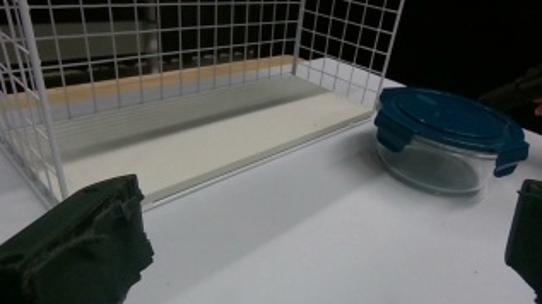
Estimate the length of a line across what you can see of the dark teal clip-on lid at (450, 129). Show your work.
Physical span ~ 15.4 cm
Edge pixels: (378, 111), (527, 148)
Span in pixels = sqrt((527 - 378)**2 + (148 - 111)**2) = 154 px
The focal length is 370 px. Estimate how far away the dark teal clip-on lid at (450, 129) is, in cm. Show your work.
Distance from the camera = focal length * physical span / span in pixels = 370 * 15.4 / 154 = 37.0 cm
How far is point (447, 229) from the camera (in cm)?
33.0
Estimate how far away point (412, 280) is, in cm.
27.0
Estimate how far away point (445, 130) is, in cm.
34.9
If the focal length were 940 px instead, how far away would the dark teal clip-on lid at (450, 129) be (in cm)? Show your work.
Distance from the camera = focal length * physical span / span in pixels = 940 * 15.4 / 154 = 94.0 cm
